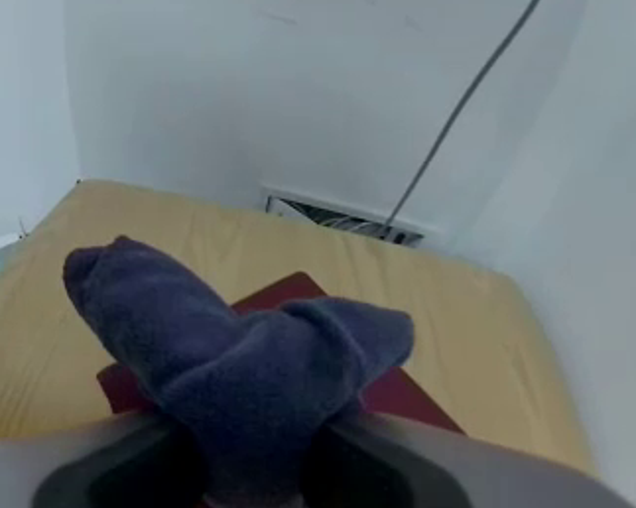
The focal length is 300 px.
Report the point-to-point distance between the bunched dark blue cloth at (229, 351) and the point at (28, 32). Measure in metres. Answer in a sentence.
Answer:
The segment joining the bunched dark blue cloth at (229, 351) and the point at (28, 32) has a length of 0.588 m.
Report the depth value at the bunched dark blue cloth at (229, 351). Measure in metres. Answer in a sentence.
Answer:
The camera sees the bunched dark blue cloth at (229, 351) at a depth of 0.085 m.
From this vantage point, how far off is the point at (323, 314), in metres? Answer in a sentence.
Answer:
The point at (323, 314) appears at a camera distance of 0.096 m.
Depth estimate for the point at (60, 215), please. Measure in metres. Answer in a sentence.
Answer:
In this image, the depth of the point at (60, 215) is roughly 0.230 m.
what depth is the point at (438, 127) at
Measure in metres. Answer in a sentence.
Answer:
The camera sees the point at (438, 127) at a depth of 0.431 m.
